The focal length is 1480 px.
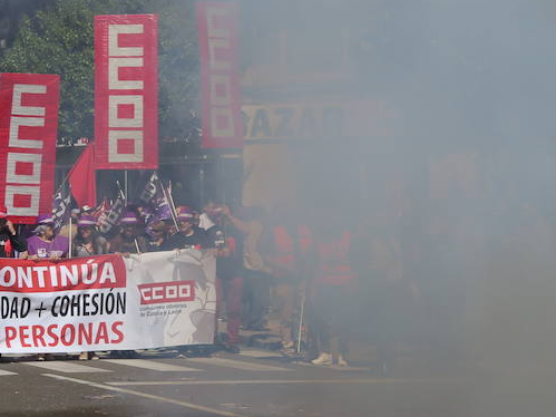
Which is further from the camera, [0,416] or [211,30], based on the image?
[0,416]

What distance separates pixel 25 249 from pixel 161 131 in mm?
5849

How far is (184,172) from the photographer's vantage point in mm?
15382

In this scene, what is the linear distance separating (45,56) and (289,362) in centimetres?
439

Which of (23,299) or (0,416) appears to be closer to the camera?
(0,416)

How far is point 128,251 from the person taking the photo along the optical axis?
1803 cm

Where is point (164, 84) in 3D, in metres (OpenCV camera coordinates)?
(-0.85, -0.93, 11.05)

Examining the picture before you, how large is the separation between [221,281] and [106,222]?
3.70 m

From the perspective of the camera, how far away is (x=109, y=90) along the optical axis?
12.8 metres

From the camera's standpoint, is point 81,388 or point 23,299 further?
point 23,299

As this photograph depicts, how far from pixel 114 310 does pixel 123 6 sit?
732 centimetres

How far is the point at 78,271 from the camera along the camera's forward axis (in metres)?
16.4

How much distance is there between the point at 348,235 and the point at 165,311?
27.3ft

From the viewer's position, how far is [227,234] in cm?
1074

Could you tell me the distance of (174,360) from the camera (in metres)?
15.9

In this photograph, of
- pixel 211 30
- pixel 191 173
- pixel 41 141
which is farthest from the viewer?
pixel 41 141

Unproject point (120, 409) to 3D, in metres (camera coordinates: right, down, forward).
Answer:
(-1.23, 1.58, 11.57)

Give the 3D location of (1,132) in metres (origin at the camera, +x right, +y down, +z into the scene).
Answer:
(-3.40, -0.94, 18.13)

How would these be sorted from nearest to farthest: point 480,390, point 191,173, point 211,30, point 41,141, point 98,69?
1. point 211,30
2. point 480,390
3. point 98,69
4. point 191,173
5. point 41,141

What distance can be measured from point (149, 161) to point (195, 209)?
9.41ft

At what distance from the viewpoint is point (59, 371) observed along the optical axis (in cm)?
1467

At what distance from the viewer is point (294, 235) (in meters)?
9.40

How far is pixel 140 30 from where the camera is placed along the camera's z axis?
11.2 meters
